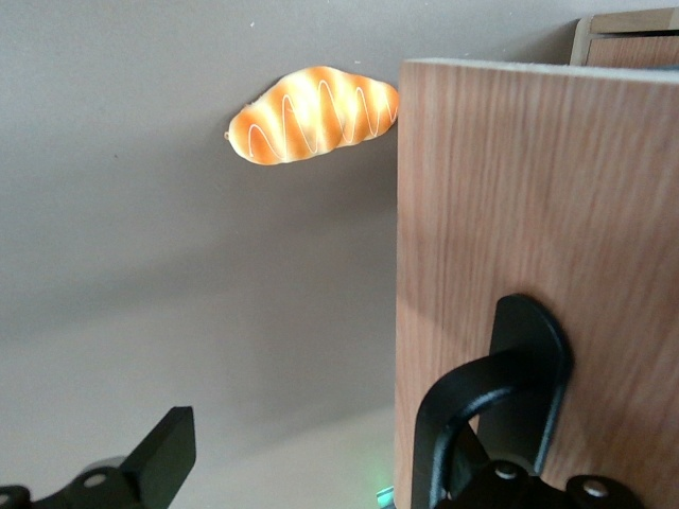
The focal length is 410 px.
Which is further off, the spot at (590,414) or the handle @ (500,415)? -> It's the handle @ (500,415).
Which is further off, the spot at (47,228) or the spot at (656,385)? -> It's the spot at (47,228).
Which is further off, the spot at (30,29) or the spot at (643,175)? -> It's the spot at (30,29).
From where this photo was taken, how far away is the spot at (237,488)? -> Maybe 49.4 centimetres.
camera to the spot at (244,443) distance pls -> Roughly 46.4 centimetres from the viewpoint.
